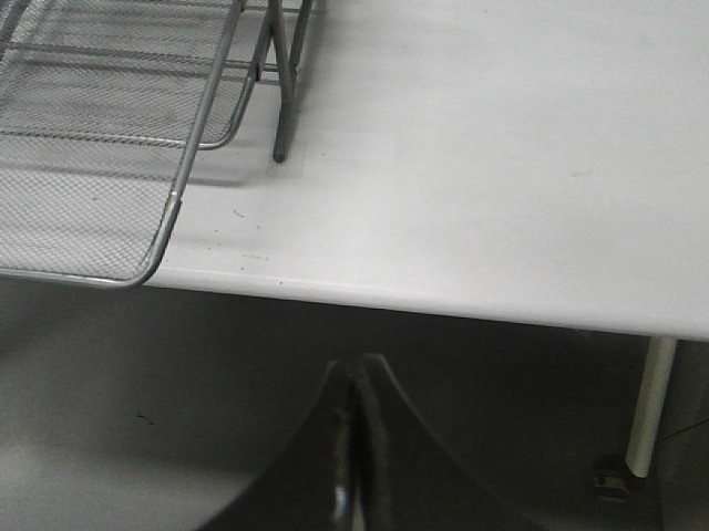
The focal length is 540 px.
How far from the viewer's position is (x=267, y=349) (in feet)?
3.64

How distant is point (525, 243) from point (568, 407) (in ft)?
2.29

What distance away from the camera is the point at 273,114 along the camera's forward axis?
0.48m

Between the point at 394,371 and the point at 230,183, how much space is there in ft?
2.23

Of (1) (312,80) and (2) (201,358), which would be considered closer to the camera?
(1) (312,80)

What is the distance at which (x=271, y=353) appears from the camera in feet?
3.62

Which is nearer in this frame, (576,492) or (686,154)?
(686,154)

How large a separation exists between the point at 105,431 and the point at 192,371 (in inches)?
7.55

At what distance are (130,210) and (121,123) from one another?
0.09 m

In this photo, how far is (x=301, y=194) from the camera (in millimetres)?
438

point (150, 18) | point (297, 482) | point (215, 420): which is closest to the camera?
point (297, 482)

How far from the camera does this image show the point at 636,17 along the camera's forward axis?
1.713 ft

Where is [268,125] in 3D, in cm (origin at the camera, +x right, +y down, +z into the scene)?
(-7.2, -11.0, 47.4)

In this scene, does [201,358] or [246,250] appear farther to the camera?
[201,358]

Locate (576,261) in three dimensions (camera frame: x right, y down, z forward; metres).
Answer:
(0.164, 0.007, 0.400)

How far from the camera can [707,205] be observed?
420 millimetres

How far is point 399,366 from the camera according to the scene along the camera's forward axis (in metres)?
1.04

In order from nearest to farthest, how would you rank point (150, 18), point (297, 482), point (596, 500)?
point (297, 482) → point (150, 18) → point (596, 500)

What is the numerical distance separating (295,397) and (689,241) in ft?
2.62

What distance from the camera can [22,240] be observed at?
1.404 ft

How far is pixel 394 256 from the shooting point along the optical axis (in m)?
0.41

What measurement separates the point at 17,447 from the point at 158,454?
282mm

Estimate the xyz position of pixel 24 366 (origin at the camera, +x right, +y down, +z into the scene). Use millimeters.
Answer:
(-670, 234, 1131)
